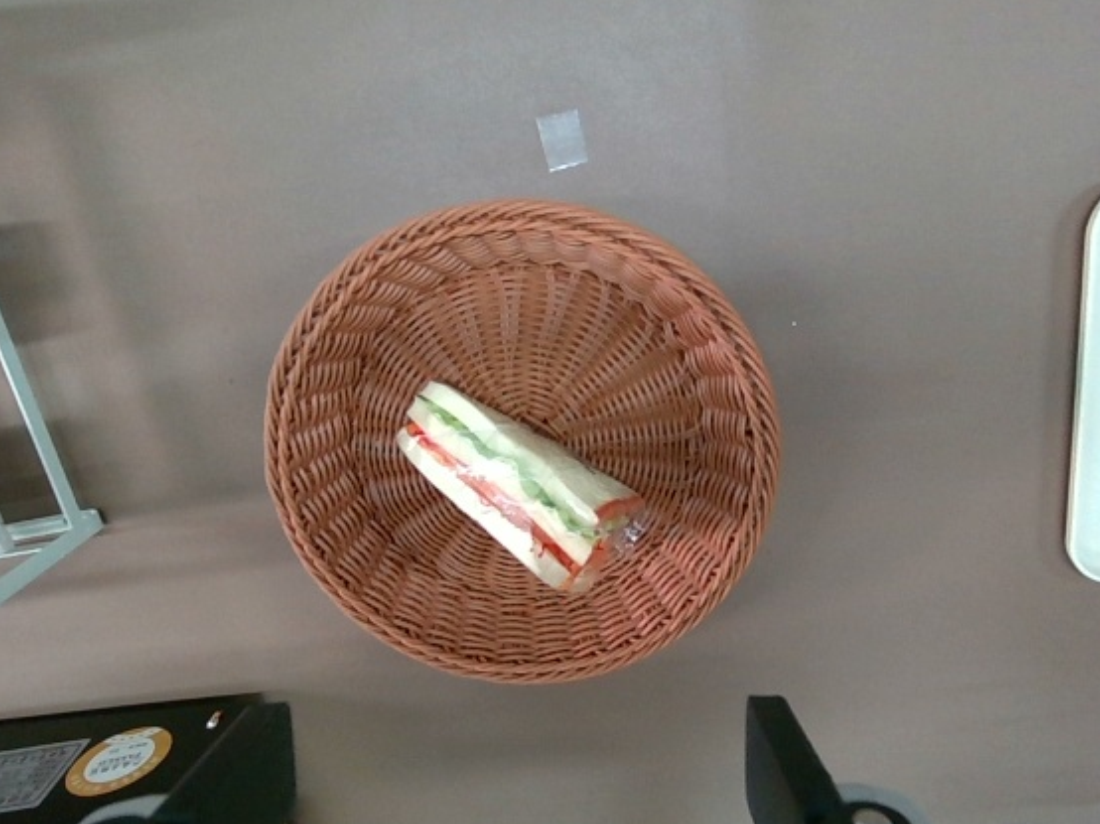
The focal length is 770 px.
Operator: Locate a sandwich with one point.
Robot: (523, 487)
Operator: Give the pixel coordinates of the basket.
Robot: (348, 535)
